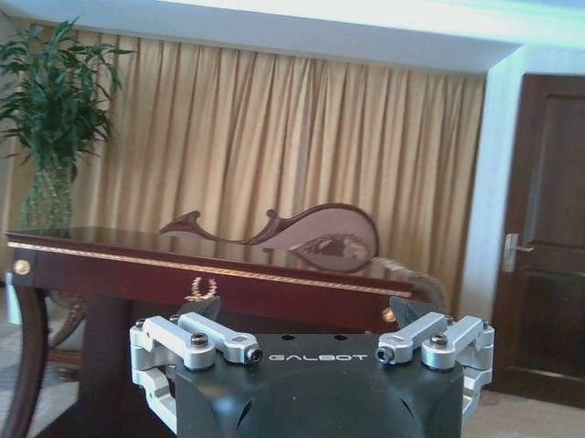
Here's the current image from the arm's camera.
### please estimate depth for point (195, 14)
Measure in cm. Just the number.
250.3

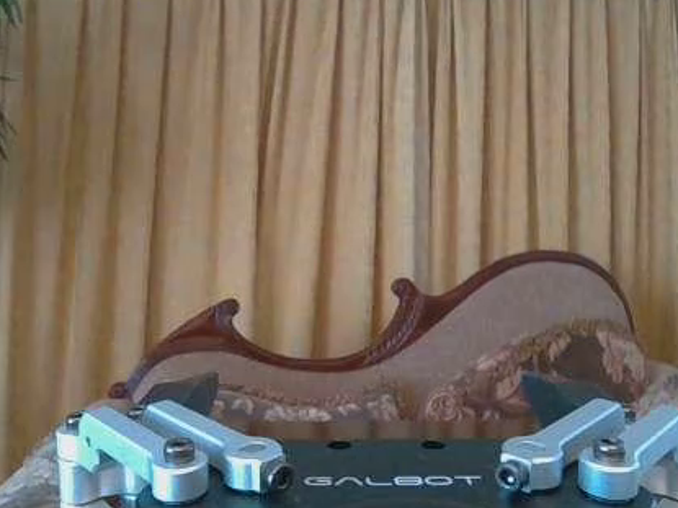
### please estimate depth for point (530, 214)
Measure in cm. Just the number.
275.3

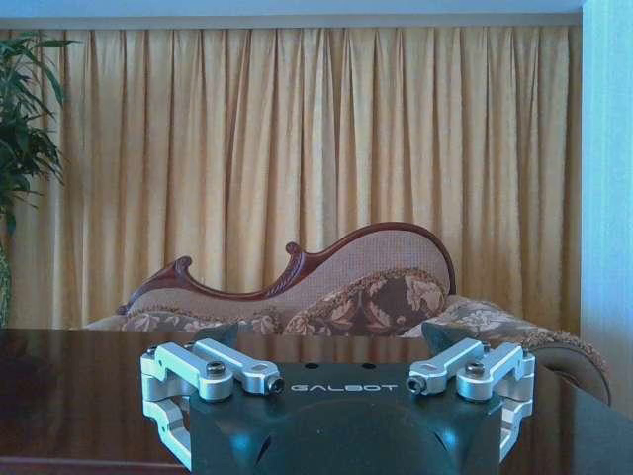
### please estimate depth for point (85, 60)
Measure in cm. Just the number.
251.9

